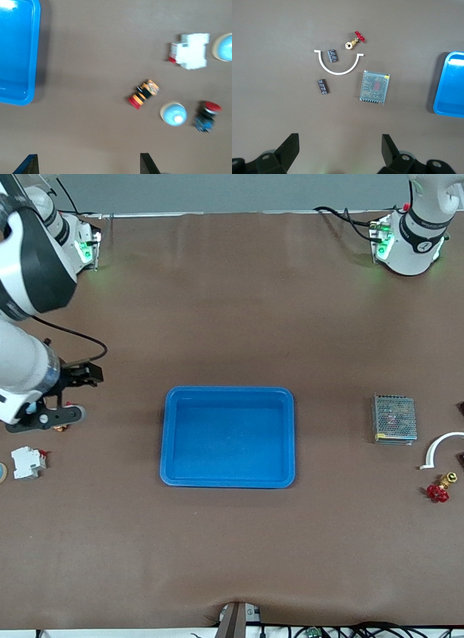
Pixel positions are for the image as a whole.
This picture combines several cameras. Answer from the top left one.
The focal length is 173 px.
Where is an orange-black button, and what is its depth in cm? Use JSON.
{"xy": [144, 93], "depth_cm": 42.4}
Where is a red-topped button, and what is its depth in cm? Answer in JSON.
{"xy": [206, 115], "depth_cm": 45.4}
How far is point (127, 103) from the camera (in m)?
0.47
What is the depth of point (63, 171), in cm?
55.2
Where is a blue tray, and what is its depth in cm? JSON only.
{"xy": [24, 98], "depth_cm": 42.8}
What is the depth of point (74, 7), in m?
0.38
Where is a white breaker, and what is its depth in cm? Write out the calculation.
Location: (189, 51)
Opposite edges: (186, 69), (190, 34)
Size in the image = √((190 − 186)² + (69 − 34)²) = 35 px
Physical size ≈ 7.7 cm
Distance = focal length × physical size ÷ size in the image = 173 × 7.7 ÷ 35 = 38.1 cm
